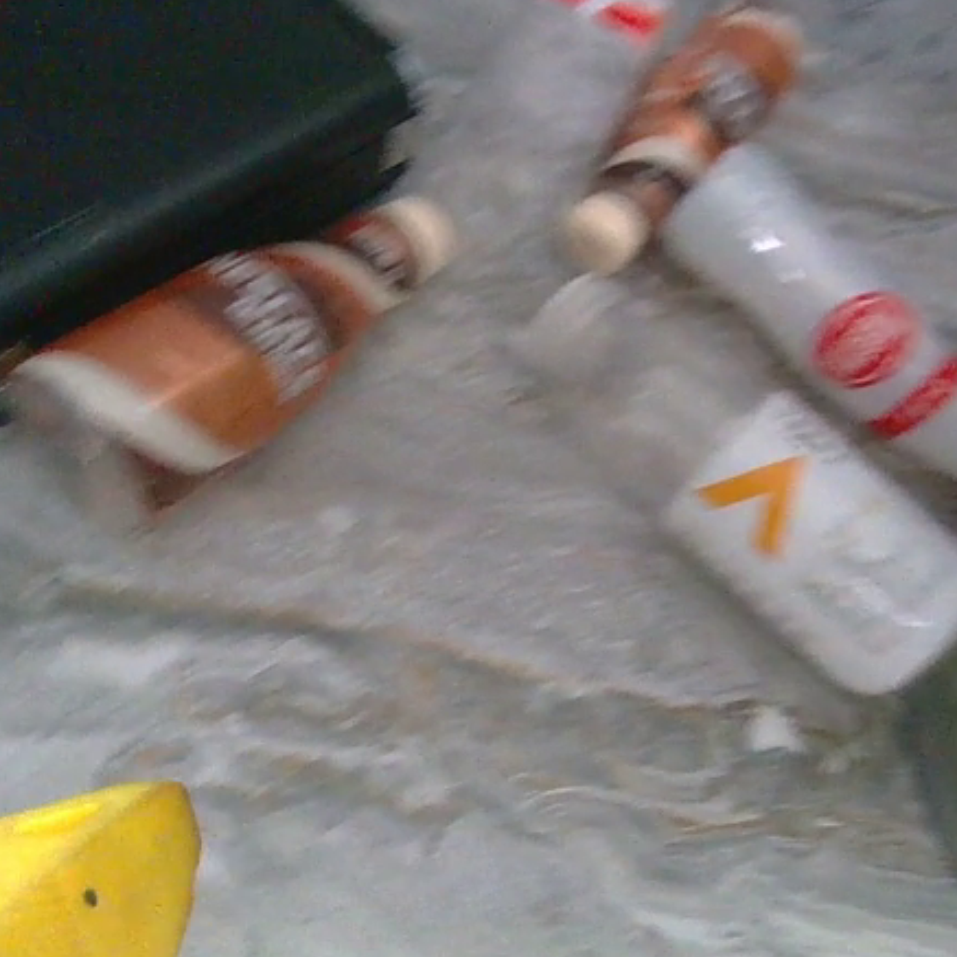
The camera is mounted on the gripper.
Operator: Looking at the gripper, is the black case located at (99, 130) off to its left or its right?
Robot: left
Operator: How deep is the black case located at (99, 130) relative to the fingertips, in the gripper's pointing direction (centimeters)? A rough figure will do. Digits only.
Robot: 22
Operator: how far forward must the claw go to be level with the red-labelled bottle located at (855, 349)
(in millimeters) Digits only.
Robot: 292
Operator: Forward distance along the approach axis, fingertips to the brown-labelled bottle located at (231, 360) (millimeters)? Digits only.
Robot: 178
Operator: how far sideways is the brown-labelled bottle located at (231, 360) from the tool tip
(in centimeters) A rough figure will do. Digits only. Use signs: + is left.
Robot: +10
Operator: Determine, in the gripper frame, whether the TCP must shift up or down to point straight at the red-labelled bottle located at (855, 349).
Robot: down
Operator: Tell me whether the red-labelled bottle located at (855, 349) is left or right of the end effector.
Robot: right
